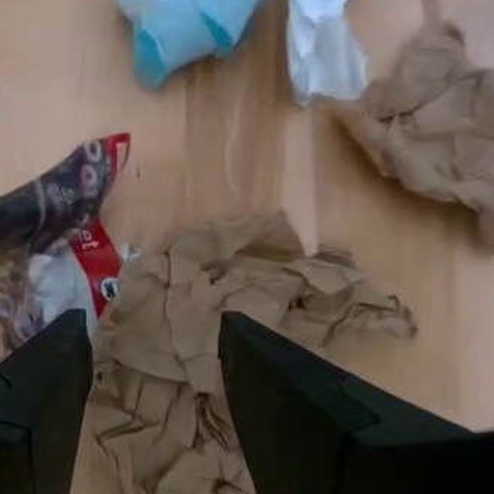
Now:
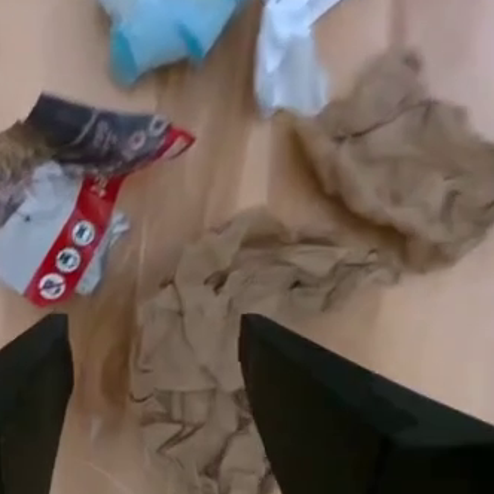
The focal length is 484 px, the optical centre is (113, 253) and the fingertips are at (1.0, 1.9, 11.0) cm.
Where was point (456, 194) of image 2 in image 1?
out of view
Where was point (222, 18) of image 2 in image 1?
[248, 6]
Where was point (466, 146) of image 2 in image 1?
out of view
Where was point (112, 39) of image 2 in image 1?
[136, 41]
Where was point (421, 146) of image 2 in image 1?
[476, 118]
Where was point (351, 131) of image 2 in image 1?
[398, 111]
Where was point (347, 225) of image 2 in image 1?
[407, 210]
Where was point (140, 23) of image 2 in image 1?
[163, 20]
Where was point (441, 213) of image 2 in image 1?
out of view
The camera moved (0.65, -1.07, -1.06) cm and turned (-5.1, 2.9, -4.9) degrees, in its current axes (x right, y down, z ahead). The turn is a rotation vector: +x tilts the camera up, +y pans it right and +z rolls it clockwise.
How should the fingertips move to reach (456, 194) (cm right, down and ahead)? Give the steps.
In image 1: out of view, so can't triangulate
Depth: about 16.9 cm
Right of the camera = (x - centre x) * depth / focal length = (456 - 113) * 16.9 / 484 = 12.0 cm
Down from the camera = (y - centre y) * depth / focal length = (194 - 253) * 16.9 / 484 = -2.1 cm
Offset = (right, down, depth) - fingertips = (12.0, -2.1, 16.9) - (1.0, 1.9, 11.0) = (11.0, -4.0, 5.9) cm
Between the fingers? no
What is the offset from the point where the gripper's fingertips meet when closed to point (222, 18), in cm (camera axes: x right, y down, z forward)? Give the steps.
In image 1: (248, 6)
Lens distortion: small
Without the rotation = (248, 6) rotated by (5.1, -2.9, 4.9) degrees = (251, -35)
Parallax in y = -35 - 18 = -53 px
Pixels from centre = -35 - 253 = -288 px
Depth = (focal length * move down - pixels from centre * move ahead) / parallax = (484 * (-1.07) - (-288) * (-1.06)) / (-53) = (-517.88 - 305.28) / (-53) = -823.16 / (-53) = 15.5 cm
Right of the camera = (x - centre x) * depth / focal length = (222 - 113) * 15.5 / 484 = 3.5 cm
Down from the camera = (y - centre y) * depth / focal length = (18 - 253) * 15.5 / 484 = -7.5 cm
Offset = (right, down, depth) - fingertips = (3.5, -7.5, 15.5) - (1.0, 1.9, 11.0) = (2.5, -9.4, 4.5) cm
Between the fingers? no
